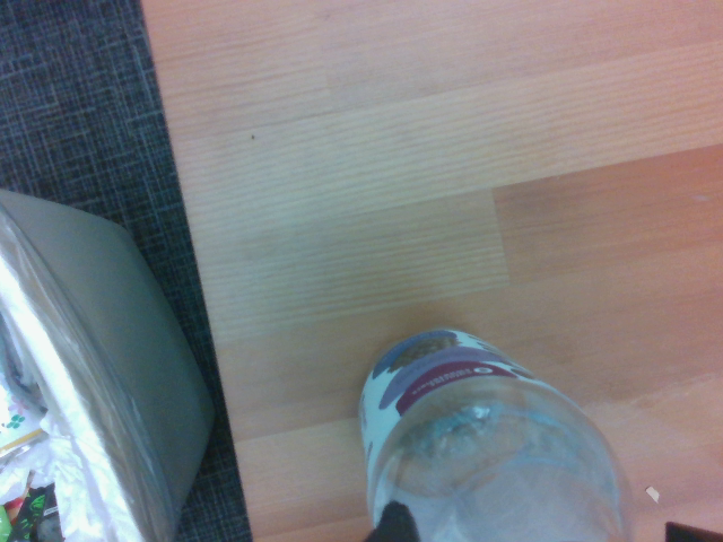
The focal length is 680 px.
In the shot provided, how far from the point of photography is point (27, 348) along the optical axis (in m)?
0.378

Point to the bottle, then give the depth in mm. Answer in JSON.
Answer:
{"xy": [485, 451], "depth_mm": 155}

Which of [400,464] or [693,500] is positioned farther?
[693,500]

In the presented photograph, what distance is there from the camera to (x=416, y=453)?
164 mm

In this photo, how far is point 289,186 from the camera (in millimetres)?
297

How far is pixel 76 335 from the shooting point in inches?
16.00

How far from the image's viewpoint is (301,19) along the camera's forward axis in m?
0.297

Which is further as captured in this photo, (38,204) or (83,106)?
(83,106)

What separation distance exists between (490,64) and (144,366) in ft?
1.166

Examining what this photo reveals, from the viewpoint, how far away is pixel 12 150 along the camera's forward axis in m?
0.726

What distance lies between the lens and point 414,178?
0.300 m

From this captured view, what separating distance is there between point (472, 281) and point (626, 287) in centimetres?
6.8

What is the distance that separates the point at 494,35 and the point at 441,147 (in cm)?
5.4

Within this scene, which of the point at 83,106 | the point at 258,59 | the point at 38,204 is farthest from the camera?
the point at 83,106

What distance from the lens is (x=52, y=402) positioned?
379mm

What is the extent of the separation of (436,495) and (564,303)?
0.172 m

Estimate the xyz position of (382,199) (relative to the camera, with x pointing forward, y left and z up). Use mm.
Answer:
(299, -8, 29)

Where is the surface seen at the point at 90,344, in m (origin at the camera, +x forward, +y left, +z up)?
(0.423, 0.167, -0.049)
